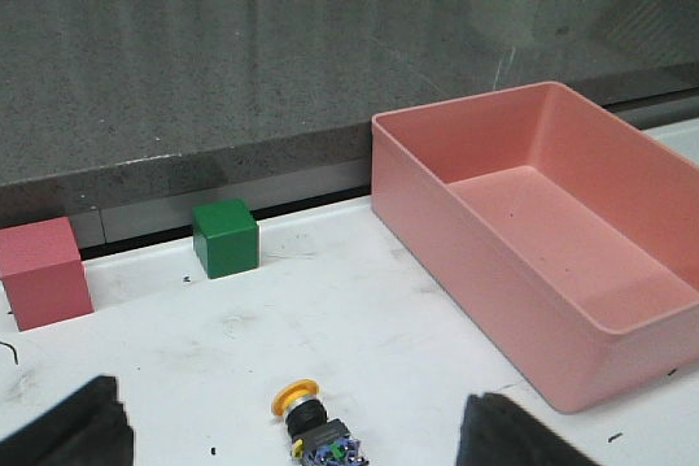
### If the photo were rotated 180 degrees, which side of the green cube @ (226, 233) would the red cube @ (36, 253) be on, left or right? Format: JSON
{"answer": "right"}

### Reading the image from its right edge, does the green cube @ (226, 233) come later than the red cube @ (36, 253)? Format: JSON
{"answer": "no"}

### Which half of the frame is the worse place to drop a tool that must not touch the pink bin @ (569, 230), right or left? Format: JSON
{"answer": "right"}

